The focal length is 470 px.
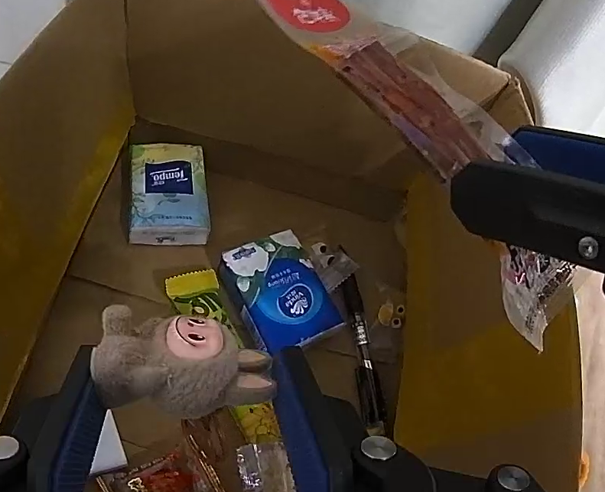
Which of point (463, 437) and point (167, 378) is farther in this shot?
point (463, 437)

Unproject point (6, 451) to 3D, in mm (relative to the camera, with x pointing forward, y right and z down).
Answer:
(64, -49, 37)

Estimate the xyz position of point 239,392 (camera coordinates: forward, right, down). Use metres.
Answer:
(0.114, -0.014, 0.037)

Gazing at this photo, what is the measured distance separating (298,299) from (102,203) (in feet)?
0.466

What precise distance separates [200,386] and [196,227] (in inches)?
7.53

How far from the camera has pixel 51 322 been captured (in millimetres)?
249

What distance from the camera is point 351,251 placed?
1.084 ft

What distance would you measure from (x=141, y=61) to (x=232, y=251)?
13.5cm

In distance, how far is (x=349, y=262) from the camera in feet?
1.062

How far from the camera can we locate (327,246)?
12.85 inches

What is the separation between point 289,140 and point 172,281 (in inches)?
4.97

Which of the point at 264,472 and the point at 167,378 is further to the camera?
the point at 264,472

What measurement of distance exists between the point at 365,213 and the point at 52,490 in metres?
0.305

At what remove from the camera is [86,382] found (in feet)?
0.299

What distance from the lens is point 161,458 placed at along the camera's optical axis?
0.759ft

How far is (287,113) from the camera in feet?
0.992

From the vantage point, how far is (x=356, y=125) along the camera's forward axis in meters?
0.307

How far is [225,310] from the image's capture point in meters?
0.281

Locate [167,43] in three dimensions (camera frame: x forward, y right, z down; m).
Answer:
(0.262, -0.078, -0.124)

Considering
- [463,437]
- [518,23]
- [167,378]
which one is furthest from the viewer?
[518,23]

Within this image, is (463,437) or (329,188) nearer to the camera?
(463,437)

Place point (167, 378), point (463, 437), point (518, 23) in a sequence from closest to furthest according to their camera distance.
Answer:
point (167, 378) → point (463, 437) → point (518, 23)

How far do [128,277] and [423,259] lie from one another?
190mm
